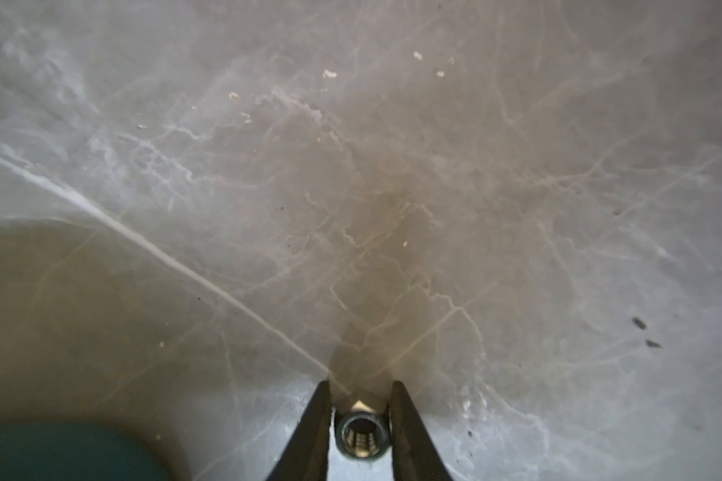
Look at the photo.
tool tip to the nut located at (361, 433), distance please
~0.5 inches.
